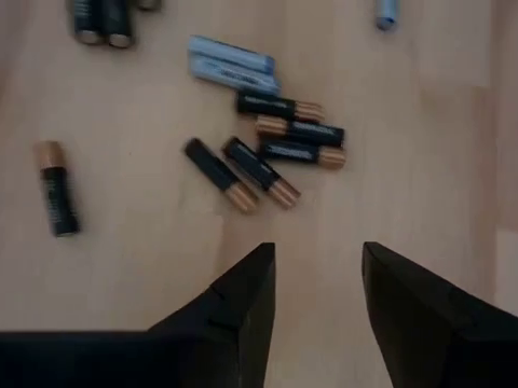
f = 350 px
If a flashlight at the black Duracell battery at (117, 22) were aimed straight at the pale silvery-blue battery at (391, 19), which way across the photo would its beam point, right or left? Return JSON. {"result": "right"}
The black Duracell battery at (117, 22) would fall on which page of a book spread, right or left, if the image is printed mirrored? Return JSON. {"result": "right"}
